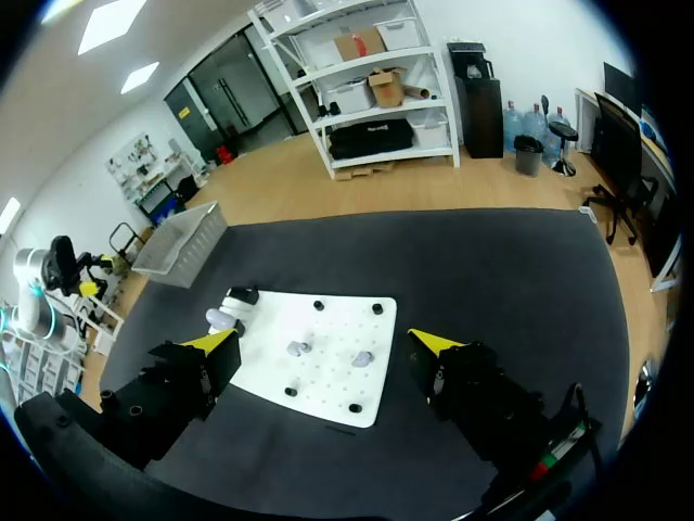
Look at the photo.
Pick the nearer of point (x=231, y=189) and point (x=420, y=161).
Point (x=420, y=161).
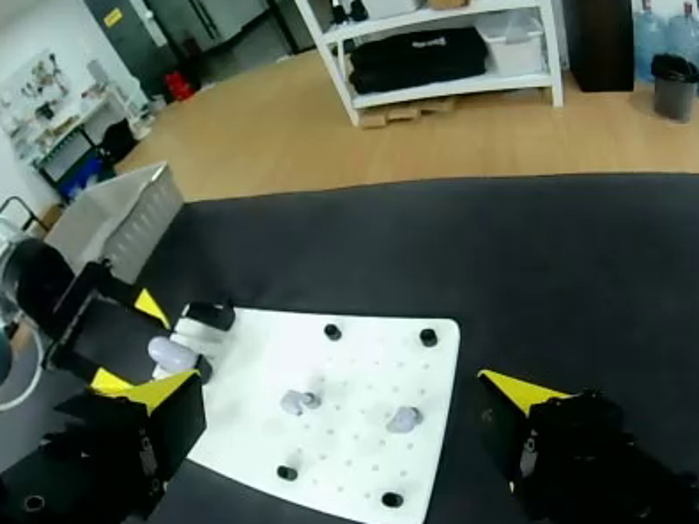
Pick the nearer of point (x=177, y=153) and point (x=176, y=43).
Point (x=177, y=153).
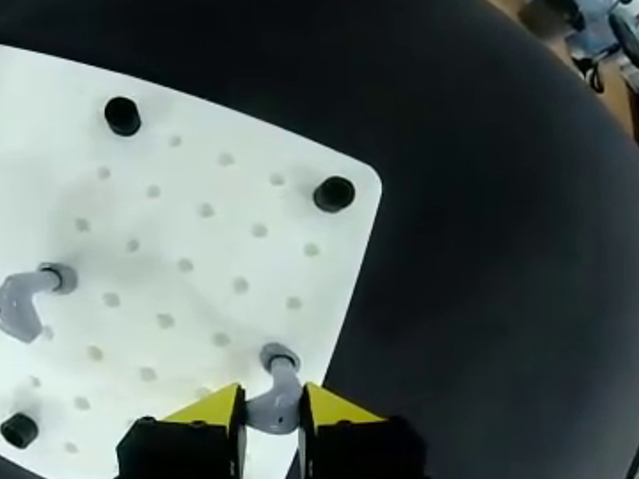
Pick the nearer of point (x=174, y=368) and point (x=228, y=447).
Point (x=228, y=447).
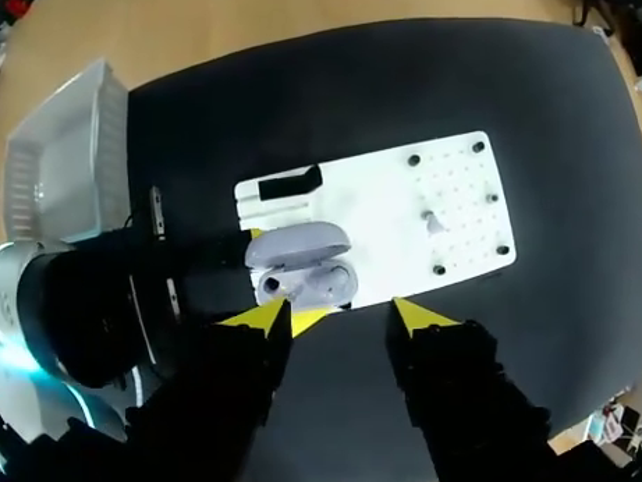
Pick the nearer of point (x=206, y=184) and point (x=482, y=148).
Point (x=482, y=148).
